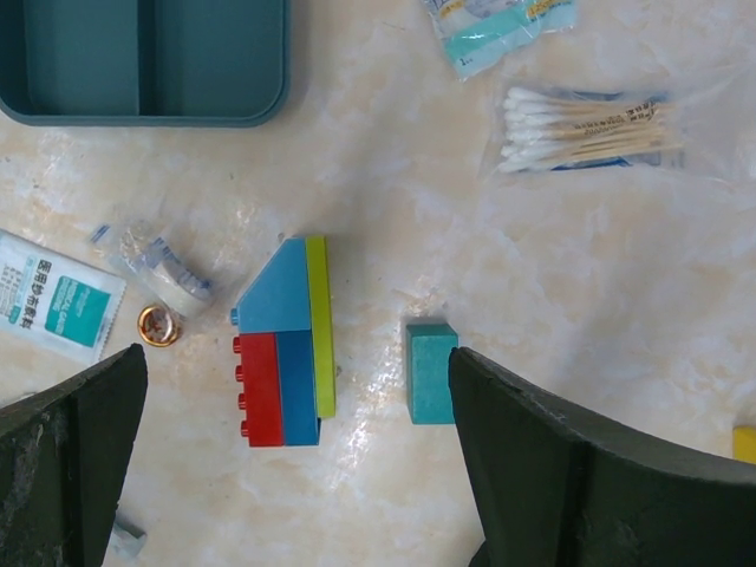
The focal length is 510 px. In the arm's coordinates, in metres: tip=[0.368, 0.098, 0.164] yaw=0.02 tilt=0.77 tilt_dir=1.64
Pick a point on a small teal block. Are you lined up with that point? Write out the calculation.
Small teal block: at (432, 339)
Where the gripper would land, going straight down: (311, 305)
Error right in the picture ≈ 0.065 m
Error up in the picture ≈ -0.019 m
Picture right, in the arm's axes = (cos(yaw), sin(yaw)) = (cos(0.02), sin(0.02)) = (1.000, 0.020)
Picture up, in the arm's axes = (-sin(yaw), cos(yaw)) = (-0.020, 1.000)
Move = error right · picture right + error up · picture up = 0.065 · (1.000, 0.020) + (-0.019) · (-0.020, 1.000) = (0.065, -0.018) m
New position = tip + move = (0.368, 0.098) + (0.065, -0.018) = (0.433, 0.080) m
Distance to move = √(0.065² + (-0.018)²) = 0.067 m
Lined up (within 0.02 m)? 0.067 ≥ 0.02, so no
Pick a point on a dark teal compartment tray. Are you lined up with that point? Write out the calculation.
Dark teal compartment tray: at (95, 62)
Where the gripper would land, going straight down: (311, 305)
Error right in the picture ≈ -0.122 m
Error up in the picture ≈ 0.132 m
Picture right, in the arm's axes = (cos(yaw), sin(yaw)) = (cos(0.02), sin(0.02)) = (1.000, 0.020)
Picture up, in the arm's axes = (-sin(yaw), cos(yaw)) = (-0.020, 1.000)
Move = error right · picture right + error up · picture up = -0.122 · (1.000, 0.020) + 0.132 · (-0.020, 1.000) = (-0.125, 0.130) m
New position = tip + move = (0.368, 0.098) + (-0.125, 0.130) = (0.243, 0.228) m
Distance to move = √((-0.125)² + 0.130²) = 0.180 m
Lined up (within 0.02 m)? 0.180 ≥ 0.02, so no
